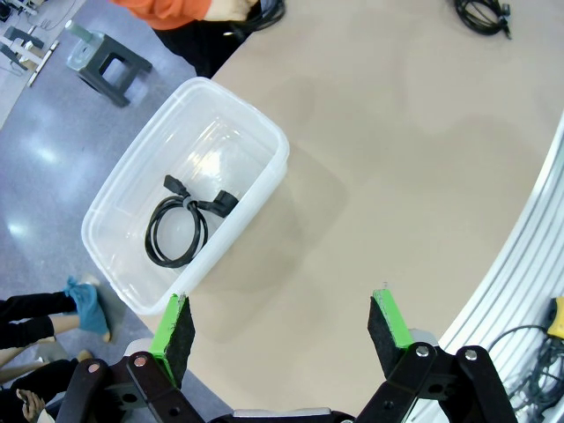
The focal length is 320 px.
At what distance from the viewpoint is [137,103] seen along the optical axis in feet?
5.595

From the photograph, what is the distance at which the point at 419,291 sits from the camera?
444mm

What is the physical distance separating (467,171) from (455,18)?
333mm

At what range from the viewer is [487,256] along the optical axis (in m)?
0.426

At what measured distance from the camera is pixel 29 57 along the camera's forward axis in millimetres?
2001

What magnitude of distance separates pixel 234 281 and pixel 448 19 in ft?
2.113

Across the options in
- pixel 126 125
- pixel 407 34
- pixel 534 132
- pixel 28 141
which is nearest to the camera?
pixel 534 132

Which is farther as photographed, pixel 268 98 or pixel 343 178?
pixel 268 98

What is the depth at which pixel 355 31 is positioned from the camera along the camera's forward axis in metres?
0.526

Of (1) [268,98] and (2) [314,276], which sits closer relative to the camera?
(2) [314,276]

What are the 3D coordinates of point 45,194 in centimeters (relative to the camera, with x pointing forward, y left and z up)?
(180.8, 164.9, 16.0)

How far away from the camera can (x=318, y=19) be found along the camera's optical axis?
1.794 ft

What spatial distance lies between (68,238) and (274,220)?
5.862 ft

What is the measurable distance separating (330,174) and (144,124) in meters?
1.525

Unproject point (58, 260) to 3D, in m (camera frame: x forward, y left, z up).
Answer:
(1.700, 1.432, -0.278)

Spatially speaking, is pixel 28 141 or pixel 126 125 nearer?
pixel 126 125

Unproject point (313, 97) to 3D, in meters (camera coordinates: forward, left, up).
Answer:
(0.525, -0.056, 0.207)

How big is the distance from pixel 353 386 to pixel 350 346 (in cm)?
6.8

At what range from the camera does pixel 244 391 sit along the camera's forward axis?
48.0 cm

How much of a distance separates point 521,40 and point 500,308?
0.562 metres

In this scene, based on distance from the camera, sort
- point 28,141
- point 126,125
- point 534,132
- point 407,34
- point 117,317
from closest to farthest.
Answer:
point 534,132 → point 407,34 → point 117,317 → point 126,125 → point 28,141

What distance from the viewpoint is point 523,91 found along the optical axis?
1.443 feet

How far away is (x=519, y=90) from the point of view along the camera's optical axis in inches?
17.38
